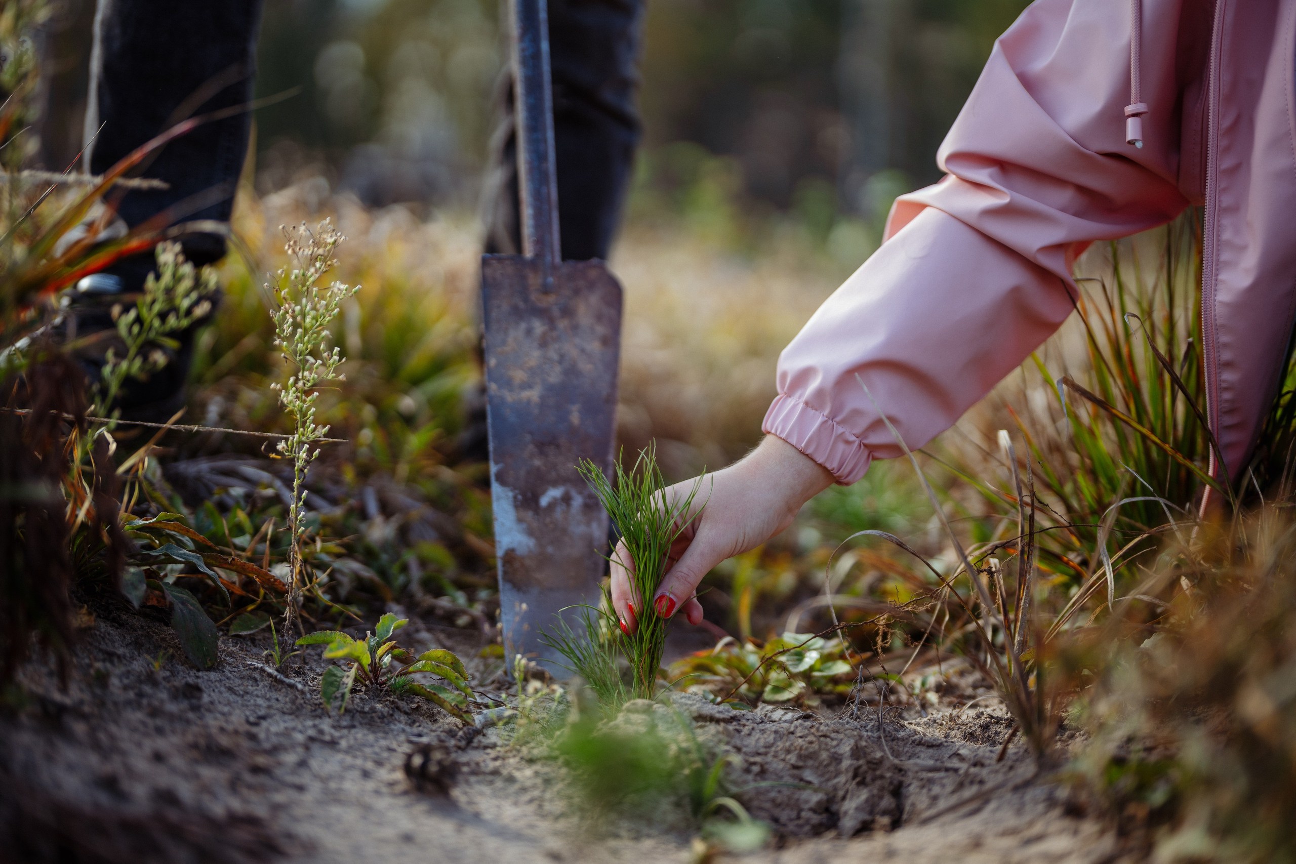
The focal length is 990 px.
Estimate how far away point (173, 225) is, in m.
0.789
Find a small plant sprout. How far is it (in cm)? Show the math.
Pixel: (306, 363)
Edges: (287, 631), (325, 219)
Apparent span = √((325 - 287)² + (631 - 219)²) = 414 px
Real span ≈ 25.0 cm
Distance = focal length · real span / apparent span = 990 · 25.0 / 414 = 59.8 cm
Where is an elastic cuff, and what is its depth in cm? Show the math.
Pixel: (818, 438)
Edges: (770, 406), (866, 470)
Apparent span = √((866 - 770)² + (470 - 406)²) = 115 px
Real span ≈ 6.6 cm
Distance = focal length · real span / apparent span = 990 · 6.6 / 115 = 56.8 cm
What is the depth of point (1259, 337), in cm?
56.0
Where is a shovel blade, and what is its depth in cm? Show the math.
Pixel: (549, 434)
Edges: (544, 663), (556, 267)
Apparent span = √((556 - 544)² + (663 - 267)²) = 396 px
Real span ≈ 29.0 cm
Distance = focal length · real span / apparent span = 990 · 29.0 / 396 = 72.5 cm
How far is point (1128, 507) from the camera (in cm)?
68.7
